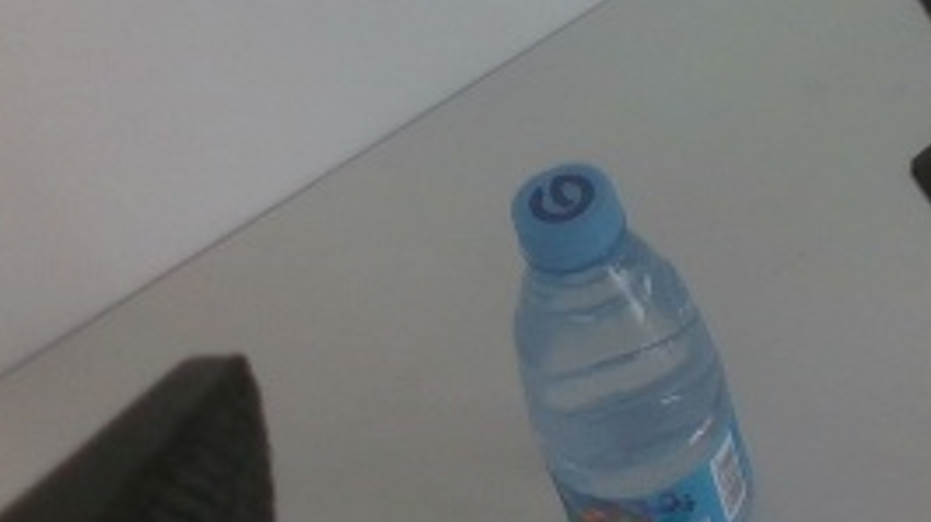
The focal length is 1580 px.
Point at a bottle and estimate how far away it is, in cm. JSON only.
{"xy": [631, 415], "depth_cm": 47.9}
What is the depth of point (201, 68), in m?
0.686
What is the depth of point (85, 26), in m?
0.645
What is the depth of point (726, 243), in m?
0.664
